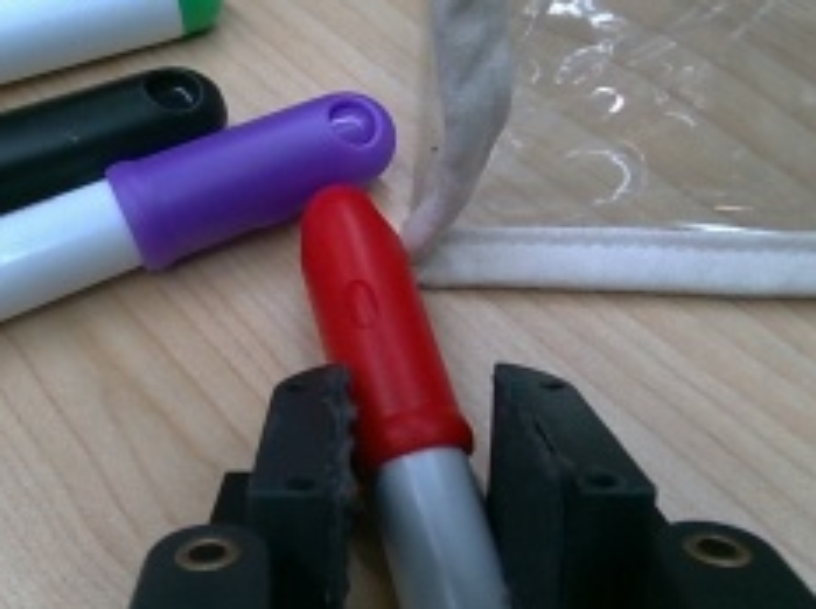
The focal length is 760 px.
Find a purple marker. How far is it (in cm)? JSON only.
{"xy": [250, 173], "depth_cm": 12.4}
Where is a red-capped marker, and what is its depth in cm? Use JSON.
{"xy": [386, 348], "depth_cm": 9.2}
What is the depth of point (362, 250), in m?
0.098
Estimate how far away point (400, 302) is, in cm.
9.5
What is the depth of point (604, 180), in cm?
13.8
